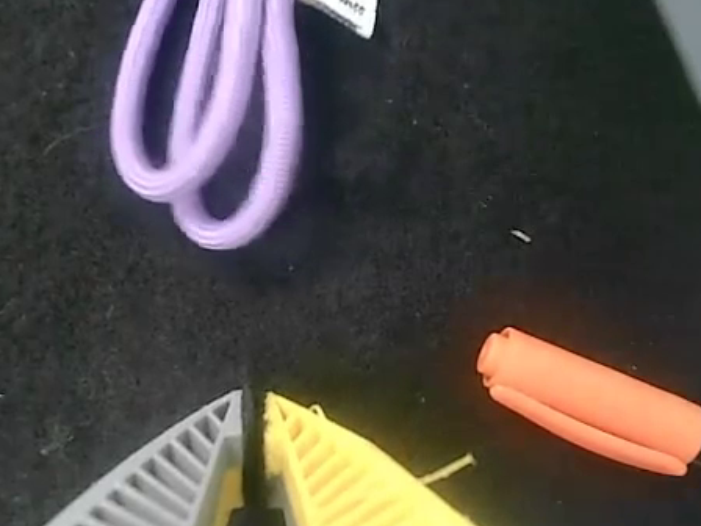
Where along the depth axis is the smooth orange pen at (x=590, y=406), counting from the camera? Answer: 127 mm
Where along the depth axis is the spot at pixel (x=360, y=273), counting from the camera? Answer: 138 mm
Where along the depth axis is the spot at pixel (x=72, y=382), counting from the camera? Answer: 134 mm
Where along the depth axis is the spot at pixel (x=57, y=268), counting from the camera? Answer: 136 mm
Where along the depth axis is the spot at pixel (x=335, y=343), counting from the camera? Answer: 136 mm
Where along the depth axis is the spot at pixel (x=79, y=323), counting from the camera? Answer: 135 mm
